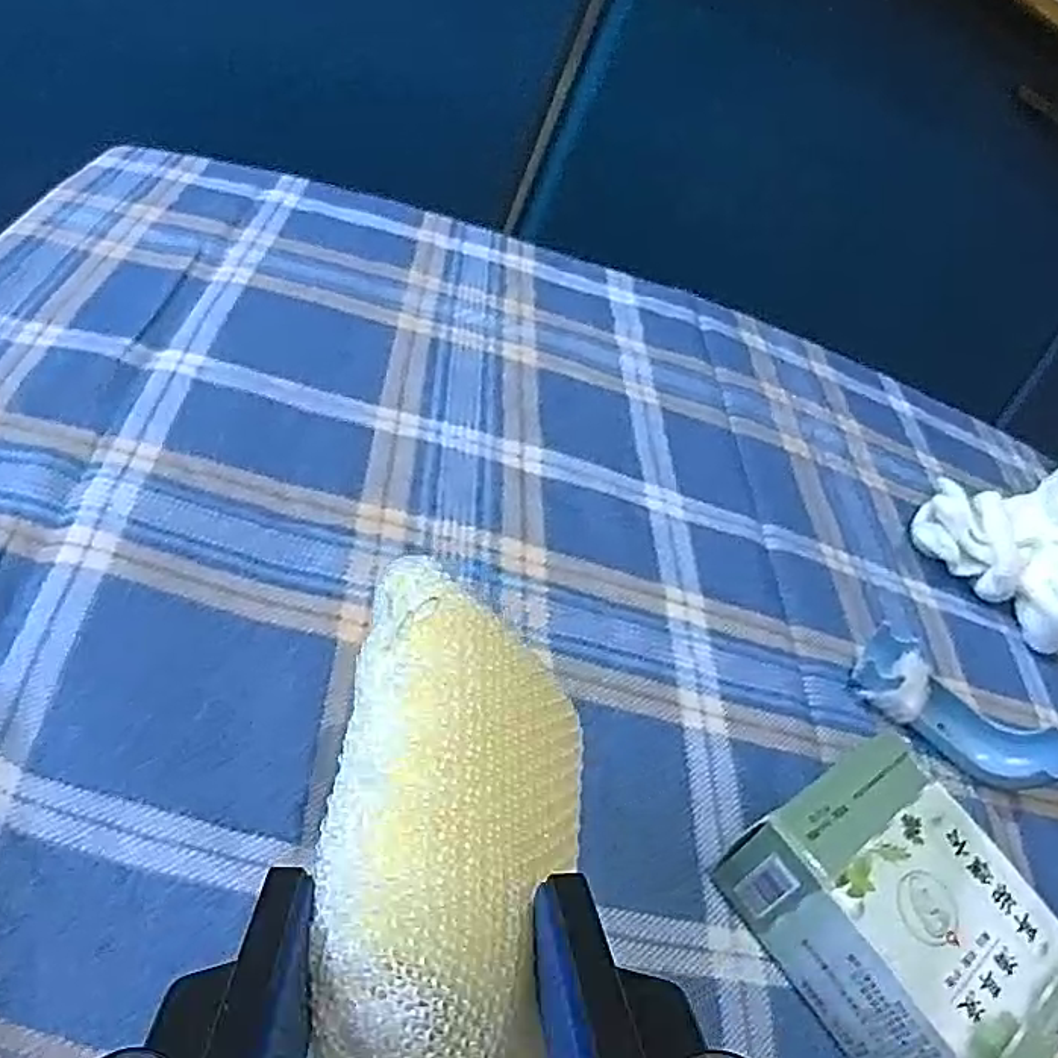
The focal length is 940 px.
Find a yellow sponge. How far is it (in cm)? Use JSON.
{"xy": [452, 811], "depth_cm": 11.9}
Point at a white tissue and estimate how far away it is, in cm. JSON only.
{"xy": [1032, 552], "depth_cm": 29.2}
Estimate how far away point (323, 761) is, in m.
0.19
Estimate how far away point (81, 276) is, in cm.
28.1
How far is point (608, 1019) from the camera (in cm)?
8.7
